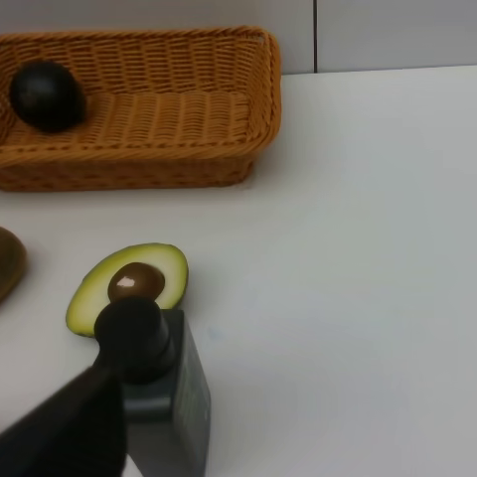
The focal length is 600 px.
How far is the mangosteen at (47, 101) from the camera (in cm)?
57.5
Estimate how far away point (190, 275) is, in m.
0.482
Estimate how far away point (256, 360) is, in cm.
42.8
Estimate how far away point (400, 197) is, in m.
0.540
